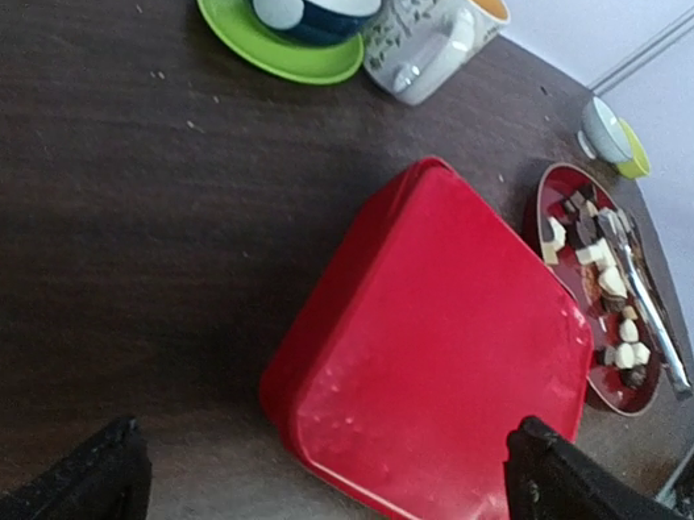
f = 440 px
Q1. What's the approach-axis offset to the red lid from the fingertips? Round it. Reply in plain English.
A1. Approximately 4 in.

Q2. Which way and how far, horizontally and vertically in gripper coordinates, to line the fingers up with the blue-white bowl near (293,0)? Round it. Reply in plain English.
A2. Shift 1 in left and 4 in up.

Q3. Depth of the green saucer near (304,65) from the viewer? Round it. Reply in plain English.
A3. 13 in or so.

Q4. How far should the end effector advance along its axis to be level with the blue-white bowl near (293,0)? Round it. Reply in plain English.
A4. 10 in more.

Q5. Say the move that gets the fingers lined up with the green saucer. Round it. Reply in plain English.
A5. Adjust 1 in left and 2 in up.

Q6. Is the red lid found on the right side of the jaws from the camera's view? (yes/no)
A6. Yes.

